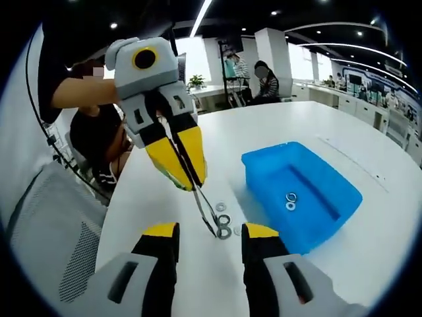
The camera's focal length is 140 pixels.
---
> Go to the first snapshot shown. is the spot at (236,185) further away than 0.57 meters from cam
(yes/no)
no
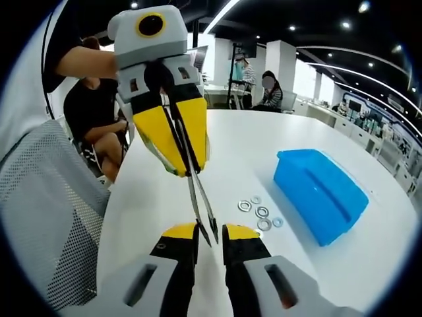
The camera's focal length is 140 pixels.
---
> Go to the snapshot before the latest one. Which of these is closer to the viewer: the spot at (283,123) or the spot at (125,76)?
spot at (125,76)
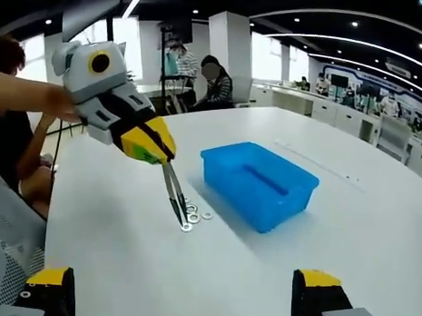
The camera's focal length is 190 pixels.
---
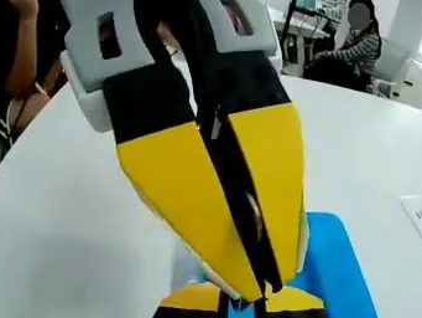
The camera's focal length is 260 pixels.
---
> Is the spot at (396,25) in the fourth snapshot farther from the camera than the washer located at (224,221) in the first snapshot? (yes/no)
yes
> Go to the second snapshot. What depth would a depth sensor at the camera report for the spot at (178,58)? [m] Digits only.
0.114
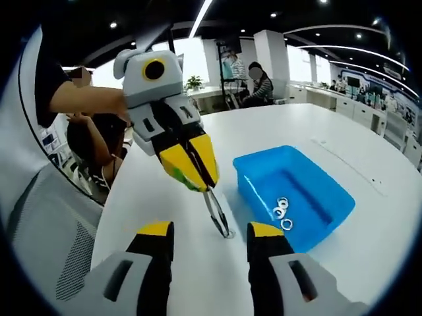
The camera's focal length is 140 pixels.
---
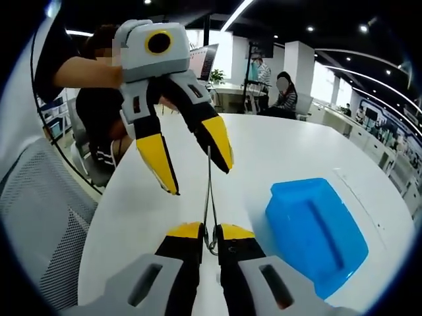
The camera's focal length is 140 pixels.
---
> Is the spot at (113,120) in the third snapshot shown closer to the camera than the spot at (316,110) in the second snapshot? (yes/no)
yes
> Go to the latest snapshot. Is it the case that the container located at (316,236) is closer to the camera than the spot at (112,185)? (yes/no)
yes
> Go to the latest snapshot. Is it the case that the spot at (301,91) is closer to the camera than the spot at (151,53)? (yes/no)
no
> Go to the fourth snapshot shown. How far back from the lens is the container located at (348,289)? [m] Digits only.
0.166
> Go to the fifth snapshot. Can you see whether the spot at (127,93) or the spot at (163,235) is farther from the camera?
spot at (127,93)
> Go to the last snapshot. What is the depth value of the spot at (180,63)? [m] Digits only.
0.124
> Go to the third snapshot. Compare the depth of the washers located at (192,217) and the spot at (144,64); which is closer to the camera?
washers located at (192,217)
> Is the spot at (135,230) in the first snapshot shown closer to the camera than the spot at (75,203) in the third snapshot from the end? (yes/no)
yes
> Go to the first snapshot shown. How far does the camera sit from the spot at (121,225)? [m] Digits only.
0.180
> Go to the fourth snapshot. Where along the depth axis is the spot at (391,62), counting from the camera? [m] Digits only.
1.702
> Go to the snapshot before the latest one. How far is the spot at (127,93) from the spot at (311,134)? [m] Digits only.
0.491
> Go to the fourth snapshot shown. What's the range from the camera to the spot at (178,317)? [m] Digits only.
0.074
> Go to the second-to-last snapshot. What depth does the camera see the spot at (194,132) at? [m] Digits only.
0.133
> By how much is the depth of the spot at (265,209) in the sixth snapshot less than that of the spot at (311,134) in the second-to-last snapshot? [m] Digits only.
0.169
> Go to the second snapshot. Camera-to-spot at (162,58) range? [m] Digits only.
0.111
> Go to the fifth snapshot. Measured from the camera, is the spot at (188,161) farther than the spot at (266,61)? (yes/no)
no
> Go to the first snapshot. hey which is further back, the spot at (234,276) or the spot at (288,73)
spot at (288,73)
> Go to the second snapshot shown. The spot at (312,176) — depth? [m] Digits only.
0.236
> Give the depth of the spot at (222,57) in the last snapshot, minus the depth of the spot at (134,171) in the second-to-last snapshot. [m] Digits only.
2.972
